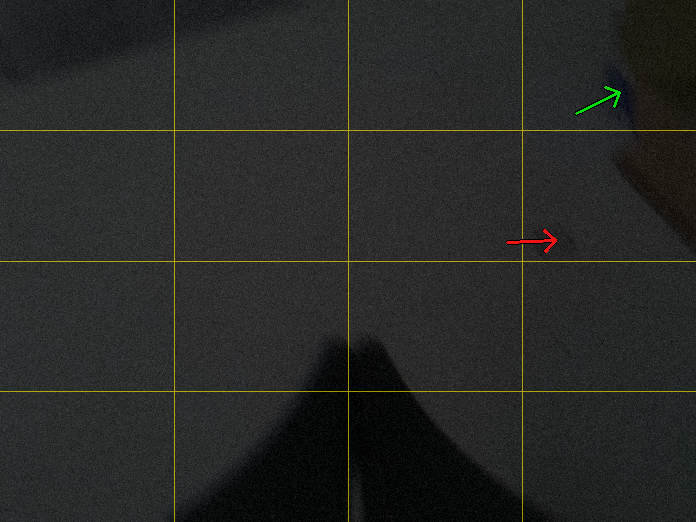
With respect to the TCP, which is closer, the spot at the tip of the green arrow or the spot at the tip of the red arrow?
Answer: The spot at the tip of the red arrow
